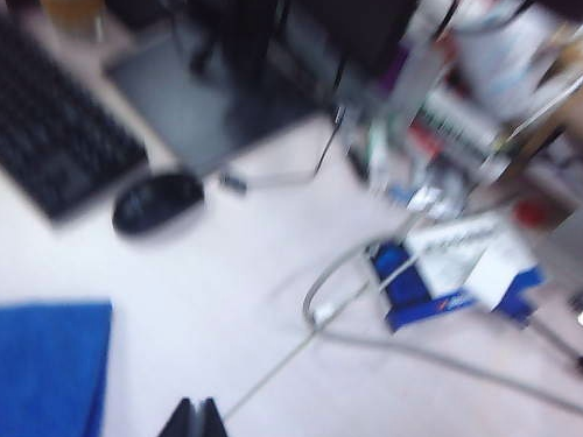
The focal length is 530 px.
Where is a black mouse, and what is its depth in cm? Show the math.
Position in the image: (160, 197)
Edge pixels: (114, 220), (197, 179)
Span in the image = √((197 − 114)² + (220 − 179)²) = 93 px
Physical span ≈ 10.8 cm
Distance = focal length × physical span / span in the image = 530 × 10.8 / 93 = 61.5 cm
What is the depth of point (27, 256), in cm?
57.7
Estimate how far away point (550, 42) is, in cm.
72.6
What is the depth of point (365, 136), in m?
0.696
